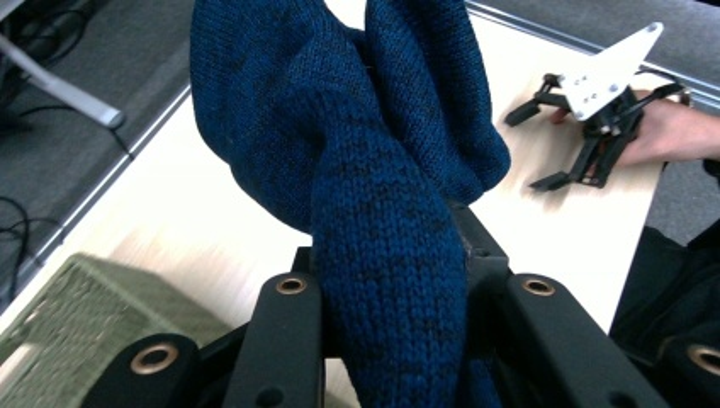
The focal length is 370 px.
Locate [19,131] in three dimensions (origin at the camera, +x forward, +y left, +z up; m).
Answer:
(1.391, 1.294, 0.276)

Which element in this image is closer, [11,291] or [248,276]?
[248,276]

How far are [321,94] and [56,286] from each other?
361mm

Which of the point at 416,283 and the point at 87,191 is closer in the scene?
the point at 416,283

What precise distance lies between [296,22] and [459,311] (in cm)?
8.6

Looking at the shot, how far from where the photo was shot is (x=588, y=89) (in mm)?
342

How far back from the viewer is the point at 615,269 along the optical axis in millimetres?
402

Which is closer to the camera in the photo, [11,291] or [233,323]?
[233,323]

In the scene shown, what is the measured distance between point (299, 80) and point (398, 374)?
0.236 feet

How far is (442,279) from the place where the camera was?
0.236 feet

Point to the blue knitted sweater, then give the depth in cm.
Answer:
[357, 145], 8.6 cm

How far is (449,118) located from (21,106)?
1.924 m

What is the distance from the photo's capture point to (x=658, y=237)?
0.518m

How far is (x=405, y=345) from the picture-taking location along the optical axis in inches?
2.66

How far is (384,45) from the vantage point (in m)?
0.098

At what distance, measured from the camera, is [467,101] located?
11.3 cm

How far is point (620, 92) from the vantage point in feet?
1.078

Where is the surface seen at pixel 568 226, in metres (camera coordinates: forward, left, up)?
(0.423, -0.239, -0.026)
